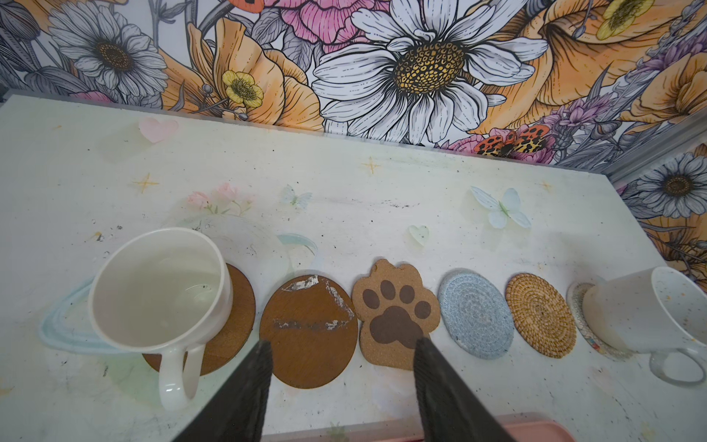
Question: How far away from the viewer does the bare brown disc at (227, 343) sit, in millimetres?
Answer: About 250 millimetres.

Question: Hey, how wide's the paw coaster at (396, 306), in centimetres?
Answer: About 11.1 centimetres.

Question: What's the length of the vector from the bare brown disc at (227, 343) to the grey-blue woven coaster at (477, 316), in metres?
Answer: About 0.305 metres.

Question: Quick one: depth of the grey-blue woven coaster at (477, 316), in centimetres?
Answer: About 32.9 centimetres.

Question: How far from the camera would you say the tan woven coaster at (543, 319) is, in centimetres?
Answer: About 35.1 centimetres.

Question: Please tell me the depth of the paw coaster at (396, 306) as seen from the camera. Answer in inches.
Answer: About 12.3 inches.

